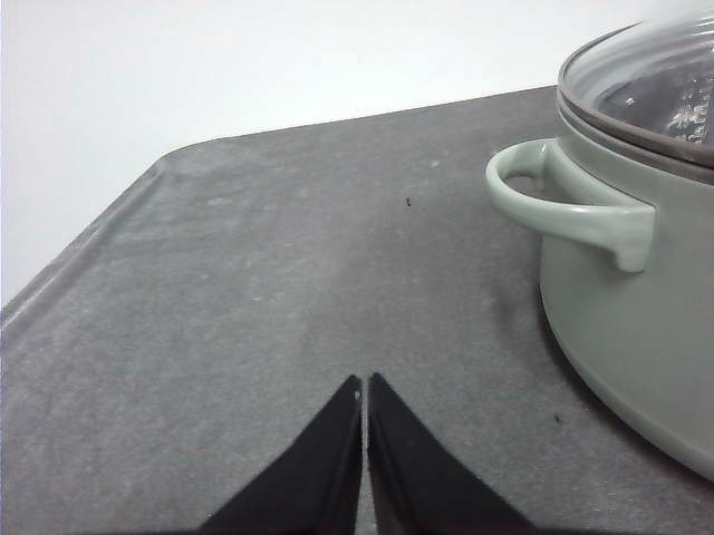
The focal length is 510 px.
The steamer handle at (557, 206) and the spot at (94, 100) are 751mm apart.
With the steamer handle at (557, 206) set to zero depth, the spot at (637, 406) sits at 33mm.
The camera is separated from the spot at (96, 420) by 307mm.
Of the spot at (495, 148) and the spot at (123, 22), the one nearer the lens is the spot at (495, 148).
From where the picture was taken, the spot at (204, 128) is about 741mm away.
